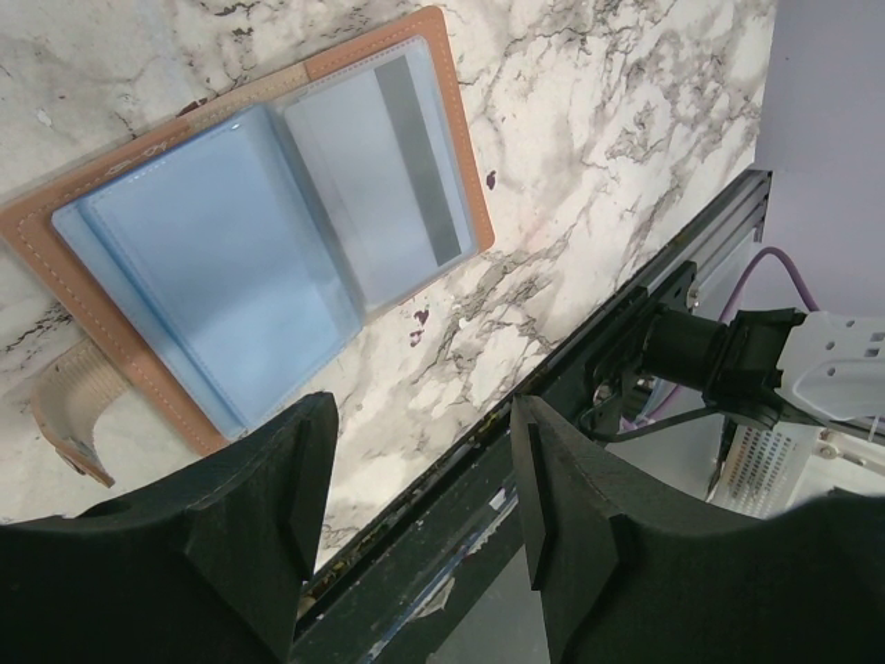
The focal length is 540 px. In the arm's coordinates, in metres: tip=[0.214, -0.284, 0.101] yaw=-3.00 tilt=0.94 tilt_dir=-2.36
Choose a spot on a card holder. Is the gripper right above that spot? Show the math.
Card holder: at (257, 227)
Going straight down, the gripper lands at: (278, 341)
Offset right in the image ≈ -0.002 m
Offset up in the image ≈ 0.041 m
Image right, in the arm's axes = (cos(yaw), sin(yaw)) = (cos(-3.00), sin(-3.00)) = (-0.990, -0.141)
Image up, in the arm's axes = (-sin(yaw), cos(yaw)) = (0.141, -0.990)
Move = offset right × image right + offset up × image up = -0.002 × (-0.990, -0.141) + 0.041 × (0.141, -0.990) = (0.008, -0.040) m
Target = tip + move = (0.214, -0.284) + (0.008, -0.040) = (0.222, -0.324) m
Distance to move = √(0.008² + (-0.040)²) = 0.041 m
Lined up (within 0.02 m)? 0.041 ≥ 0.02, so no
